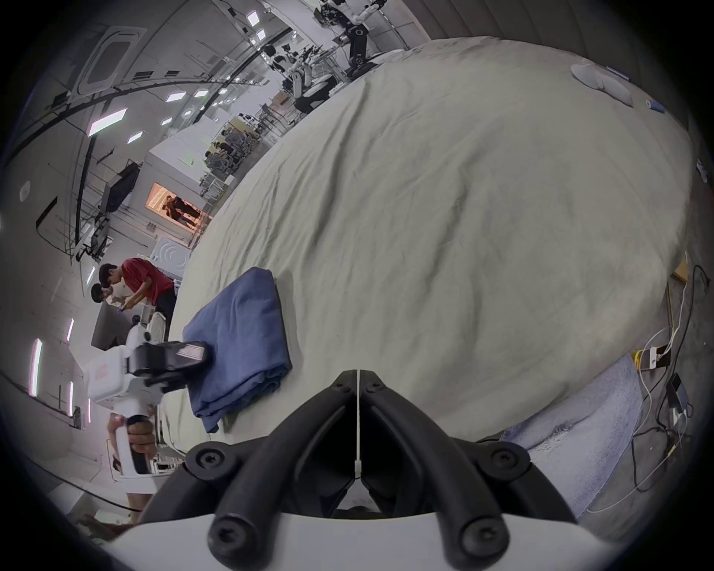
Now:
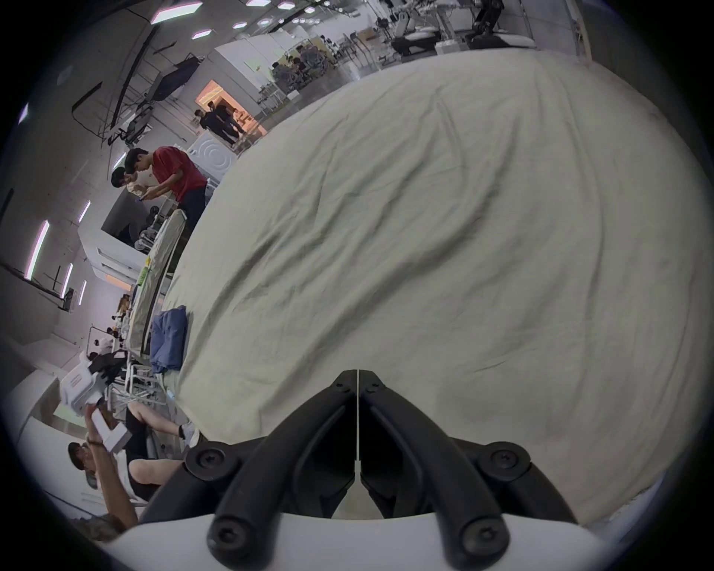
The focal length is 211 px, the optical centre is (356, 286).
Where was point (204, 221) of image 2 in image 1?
[175, 315]
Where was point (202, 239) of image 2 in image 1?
[176, 329]
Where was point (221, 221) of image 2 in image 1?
[184, 311]
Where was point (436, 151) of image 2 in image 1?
[262, 222]
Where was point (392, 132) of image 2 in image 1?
[250, 216]
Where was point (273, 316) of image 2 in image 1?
hidden
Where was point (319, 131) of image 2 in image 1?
[225, 225]
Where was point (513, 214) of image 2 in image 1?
[279, 244]
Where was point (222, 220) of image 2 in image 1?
[184, 310]
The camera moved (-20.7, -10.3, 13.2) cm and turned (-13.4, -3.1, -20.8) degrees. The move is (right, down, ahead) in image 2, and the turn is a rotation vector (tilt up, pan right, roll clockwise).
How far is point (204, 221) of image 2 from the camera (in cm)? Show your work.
Match in image 1: (175, 315)
Lens distortion: too large to triangulate
Estimated depth ≈ 71.5 cm
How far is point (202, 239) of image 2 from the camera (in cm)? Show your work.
Match in image 1: (176, 329)
Lens distortion: too large to triangulate
Estimated depth ≈ 60.2 cm
